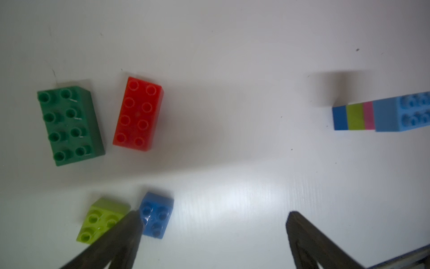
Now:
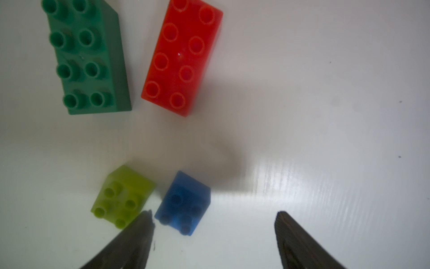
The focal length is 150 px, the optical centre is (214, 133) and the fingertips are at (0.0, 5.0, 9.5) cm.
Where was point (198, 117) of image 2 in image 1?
[156, 150]
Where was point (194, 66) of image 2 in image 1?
[147, 119]
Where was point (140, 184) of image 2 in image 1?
[117, 208]
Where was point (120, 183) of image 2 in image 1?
[100, 210]
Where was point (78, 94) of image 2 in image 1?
[65, 151]
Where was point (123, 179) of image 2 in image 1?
[103, 207]
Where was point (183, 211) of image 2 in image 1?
[153, 220]
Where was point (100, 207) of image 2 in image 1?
[85, 233]
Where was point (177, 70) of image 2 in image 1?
[136, 123]
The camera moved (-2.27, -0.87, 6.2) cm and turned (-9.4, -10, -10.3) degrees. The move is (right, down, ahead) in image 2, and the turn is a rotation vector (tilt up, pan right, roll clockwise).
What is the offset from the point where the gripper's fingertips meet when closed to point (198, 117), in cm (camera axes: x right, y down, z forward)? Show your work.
Match in image 1: (156, 150)
Lens distortion: small
With the camera's turn undone = (156, 150) rotated by (9.4, 10, 10.3) degrees = (185, 117)
Disparity in x = 185 - 198 = -13 px
Pixels from centre = 185 - 214 = -29 px
Depth = (focal length * move right - pixels from centre * move ahead) / disparity = (150 * (-2.27) - (-29) * 6.2) / (-13) = (-340.5 - (-179.8)) / (-13) = -160.7 / (-13) = 12.4 cm
Right of the camera ~ -1.2 cm
Down from the camera ~ -1.2 cm
Offset = (right, down, depth) - fingertips = (-1.2, -1.2, 12.4) - (0.0, 5.0, 9.5) = (-1.2, -6.2, 2.9) cm
Between the fingers? no
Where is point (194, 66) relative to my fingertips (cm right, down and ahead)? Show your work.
Match in image 1: (147, 119)
Lens distortion: small, but non-square pixels can throw off triangulation
Depth by eye ~ 9.6 cm
Right of the camera ~ -1.2 cm
Down from the camera ~ -4.0 cm
Offset = (right, down, depth) - fingertips = (-1.2, -4.0, 9.6) - (0.0, 5.0, 9.5) = (-1.2, -9.0, 0.1) cm
Between the fingers? no
